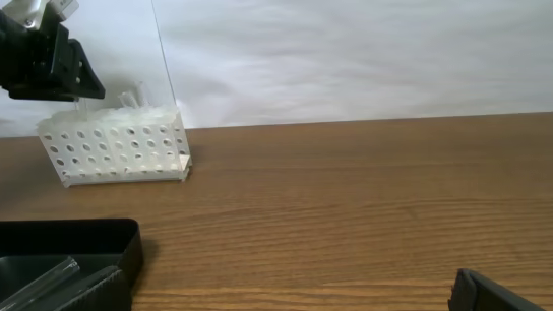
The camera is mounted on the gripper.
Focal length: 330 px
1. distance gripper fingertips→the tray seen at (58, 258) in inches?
13.9
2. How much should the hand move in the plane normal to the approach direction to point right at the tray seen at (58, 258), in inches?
left by 9.8, down by 6.3
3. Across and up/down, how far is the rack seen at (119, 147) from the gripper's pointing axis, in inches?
left by 9.3, down by 3.7
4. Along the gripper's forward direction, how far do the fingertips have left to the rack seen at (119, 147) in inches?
13.5
